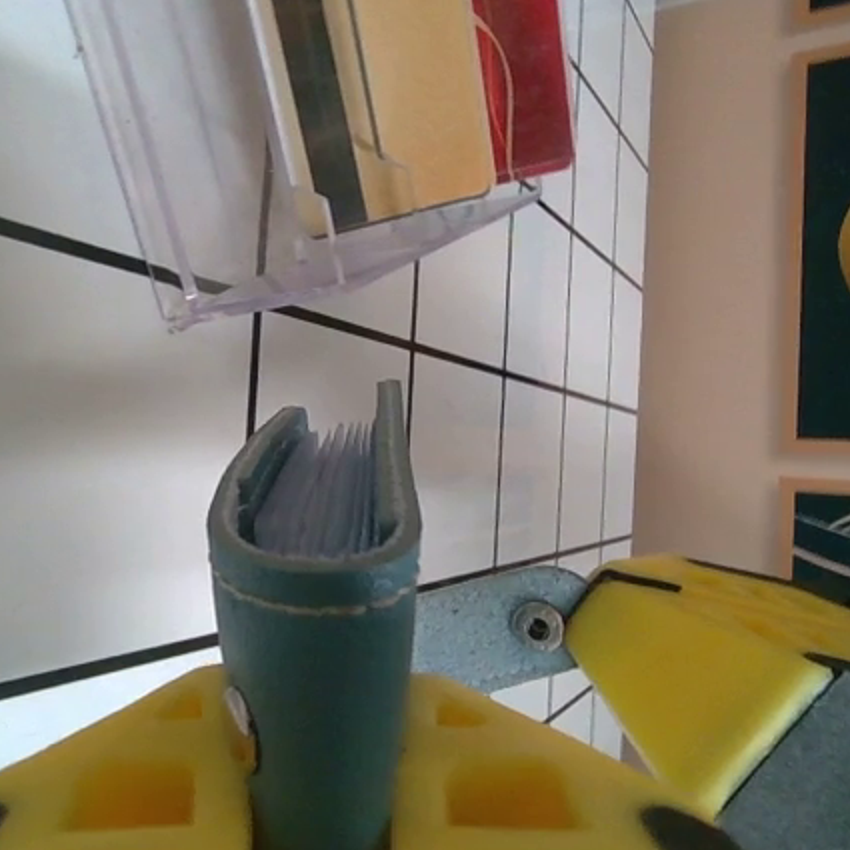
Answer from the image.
* **sideways alignment to the red credit card at [525, 123] (inches):** right: 2.4
* **tool tip to the red credit card at [525, 123] along axis (inches):** 7.2
* **the red credit card at [525, 123] height off gripper centerline, wrist view (inches):** up: 2.0
